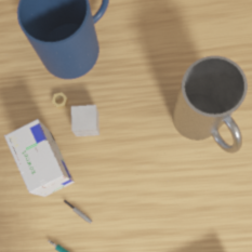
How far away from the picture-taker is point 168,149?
0.463m

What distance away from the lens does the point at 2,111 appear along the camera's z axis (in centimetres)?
48.7

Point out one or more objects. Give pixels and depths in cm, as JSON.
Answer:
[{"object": "nut", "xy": [59, 96], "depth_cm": 48.5}, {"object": "box", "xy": [39, 159], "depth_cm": 39.6}, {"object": "mug", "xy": [212, 96], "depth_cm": 47.2}, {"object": "block", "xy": [84, 120], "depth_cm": 44.4}]

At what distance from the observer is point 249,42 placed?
19.68 inches

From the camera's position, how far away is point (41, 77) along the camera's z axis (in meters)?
0.499

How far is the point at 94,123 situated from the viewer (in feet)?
1.453

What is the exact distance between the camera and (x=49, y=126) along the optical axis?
18.84 inches
